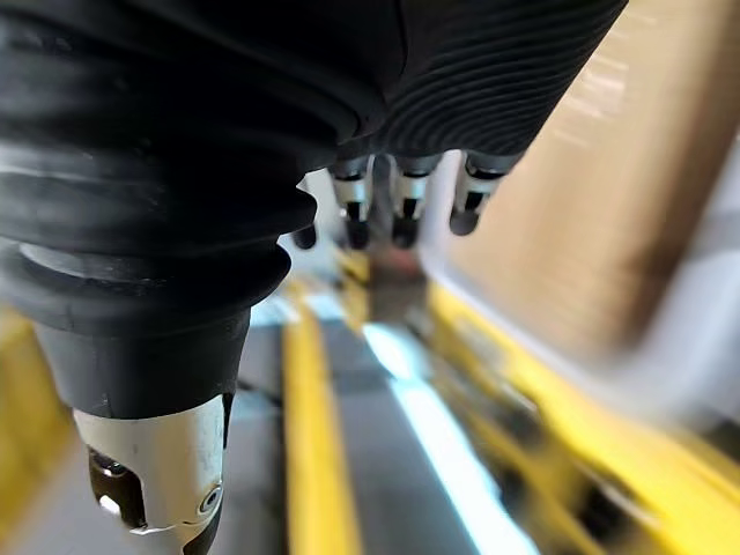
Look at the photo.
Relative to the camera, point (193, 391) sits at a depth of 2.8 in.
Measured from the camera, the closer of point (195, 458) and point (112, 68) is point (112, 68).
The depth of point (194, 424) is 3.0 in.
The distance of point (112, 68) from point (156, 464) is about 2.8 in.
Of point (456, 227) and point (156, 464), the camera is closer to point (156, 464).
The z-distance from the camera to point (439, 116) is 3.1 in.
Between point (439, 116) and point (456, 227), the distance is 3.7 in.
